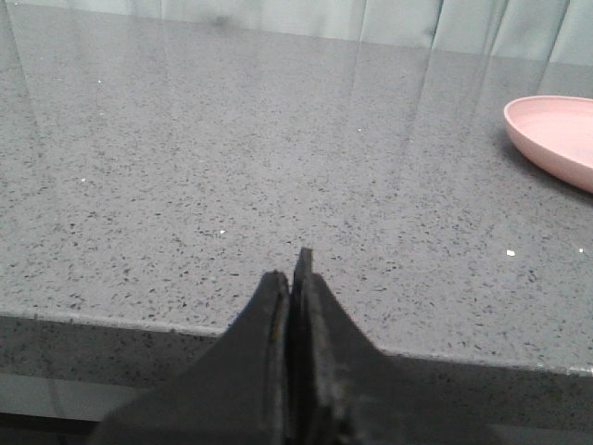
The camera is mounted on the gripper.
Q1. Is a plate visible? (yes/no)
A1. yes

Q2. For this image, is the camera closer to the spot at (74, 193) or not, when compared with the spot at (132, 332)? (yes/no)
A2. no

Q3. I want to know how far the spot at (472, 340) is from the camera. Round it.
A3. Roughly 19 cm from the viewpoint.

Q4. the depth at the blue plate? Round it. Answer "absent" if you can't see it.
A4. absent

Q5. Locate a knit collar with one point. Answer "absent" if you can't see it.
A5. absent

